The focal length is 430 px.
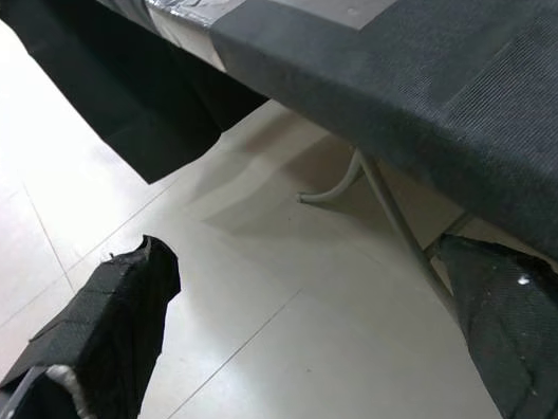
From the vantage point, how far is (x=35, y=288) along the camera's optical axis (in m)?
1.130

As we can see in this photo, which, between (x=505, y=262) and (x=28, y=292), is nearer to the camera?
(x=505, y=262)

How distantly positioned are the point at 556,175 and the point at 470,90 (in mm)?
25

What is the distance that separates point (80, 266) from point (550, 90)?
3.958ft

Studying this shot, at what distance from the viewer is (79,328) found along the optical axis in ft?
0.214

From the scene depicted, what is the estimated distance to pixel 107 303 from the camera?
70 mm

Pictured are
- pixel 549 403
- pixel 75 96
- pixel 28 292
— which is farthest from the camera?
pixel 28 292

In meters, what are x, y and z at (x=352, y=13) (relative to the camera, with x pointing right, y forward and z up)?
(0.020, 0.115, 0.054)

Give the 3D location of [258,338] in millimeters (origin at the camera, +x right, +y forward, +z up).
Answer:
(-40, 835, -251)

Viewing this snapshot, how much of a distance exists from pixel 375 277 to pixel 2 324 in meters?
0.937

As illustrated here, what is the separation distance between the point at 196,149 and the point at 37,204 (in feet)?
2.393

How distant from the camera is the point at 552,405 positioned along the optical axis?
64 mm

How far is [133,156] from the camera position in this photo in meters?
0.887

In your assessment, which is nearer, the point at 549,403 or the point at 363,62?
the point at 549,403

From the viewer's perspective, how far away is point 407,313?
0.775 m

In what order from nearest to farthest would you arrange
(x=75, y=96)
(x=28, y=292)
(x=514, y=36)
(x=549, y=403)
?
(x=549, y=403)
(x=514, y=36)
(x=75, y=96)
(x=28, y=292)

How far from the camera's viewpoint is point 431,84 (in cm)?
8.8

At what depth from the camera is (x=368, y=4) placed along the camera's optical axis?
4.53 inches

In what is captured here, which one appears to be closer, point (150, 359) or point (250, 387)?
point (150, 359)

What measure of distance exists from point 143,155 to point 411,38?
0.856 m

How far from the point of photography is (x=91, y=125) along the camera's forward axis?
818mm

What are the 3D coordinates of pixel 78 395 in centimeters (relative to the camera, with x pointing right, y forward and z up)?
(-2.9, 6.2, -2.7)

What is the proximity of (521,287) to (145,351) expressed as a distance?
70 millimetres
